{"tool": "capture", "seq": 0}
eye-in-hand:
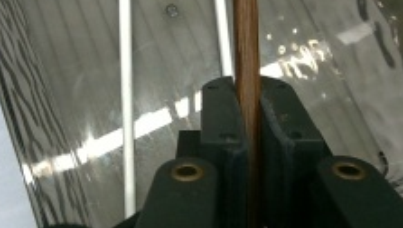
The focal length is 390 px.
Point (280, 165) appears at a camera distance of 80 millimeters.
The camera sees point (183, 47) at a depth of 211 millimeters.
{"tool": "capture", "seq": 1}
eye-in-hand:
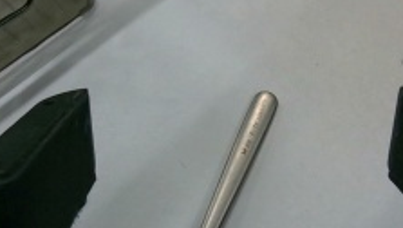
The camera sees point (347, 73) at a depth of 217 millimeters.
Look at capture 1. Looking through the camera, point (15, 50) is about 204 millimeters away.
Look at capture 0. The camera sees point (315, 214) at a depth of 75 millimeters.
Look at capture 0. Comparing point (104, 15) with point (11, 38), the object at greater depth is point (104, 15).
